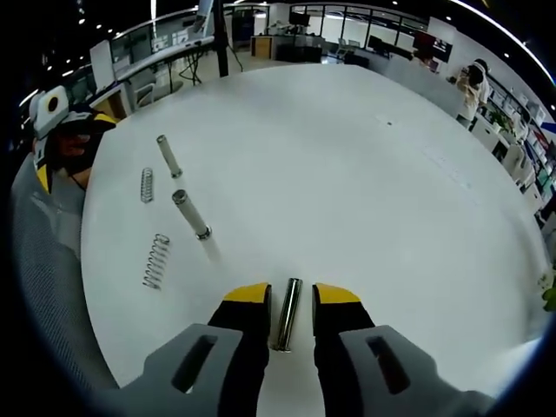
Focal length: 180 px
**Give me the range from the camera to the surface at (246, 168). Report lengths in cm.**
~21.4 cm

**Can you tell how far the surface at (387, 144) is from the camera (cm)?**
~26.7 cm

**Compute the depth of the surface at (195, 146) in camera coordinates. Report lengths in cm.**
~24.1 cm

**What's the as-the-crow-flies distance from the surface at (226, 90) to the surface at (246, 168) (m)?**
~0.316 m

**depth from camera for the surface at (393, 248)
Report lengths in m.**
~0.159 m

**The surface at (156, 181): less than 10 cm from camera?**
no

